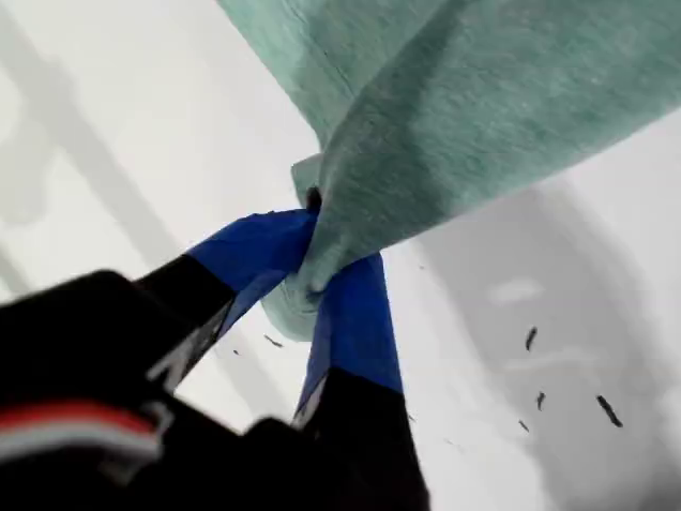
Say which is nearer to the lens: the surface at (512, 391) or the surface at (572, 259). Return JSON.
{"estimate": "surface at (572, 259)"}

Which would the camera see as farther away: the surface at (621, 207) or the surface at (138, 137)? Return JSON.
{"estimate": "surface at (138, 137)"}

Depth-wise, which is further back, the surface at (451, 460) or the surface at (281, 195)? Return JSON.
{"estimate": "surface at (451, 460)"}

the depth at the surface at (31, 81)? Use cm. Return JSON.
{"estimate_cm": 26.5}

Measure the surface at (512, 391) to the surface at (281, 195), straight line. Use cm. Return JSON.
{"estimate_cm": 13.3}

